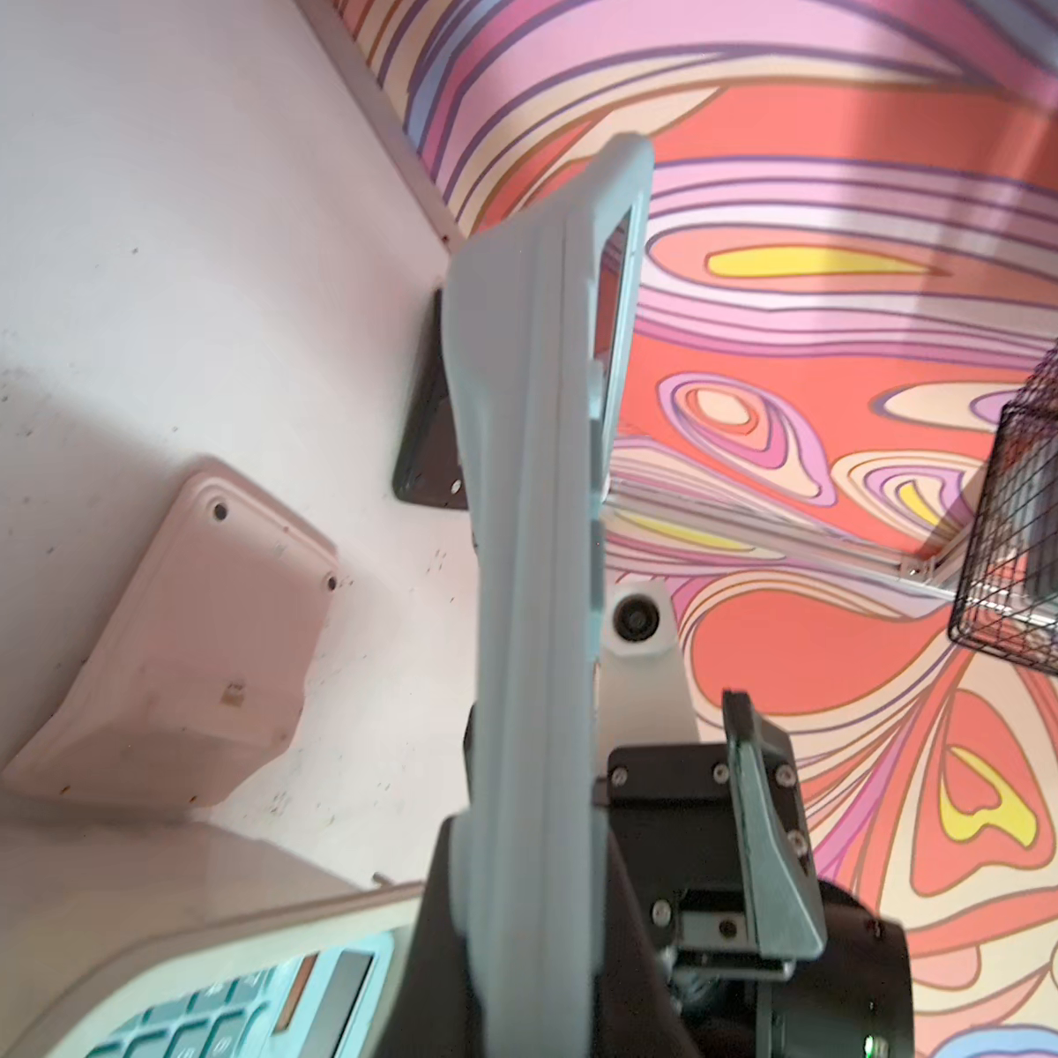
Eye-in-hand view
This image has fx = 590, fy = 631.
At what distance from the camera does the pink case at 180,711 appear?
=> Somewhere near 0.27m.
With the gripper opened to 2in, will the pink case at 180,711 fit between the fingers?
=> No.
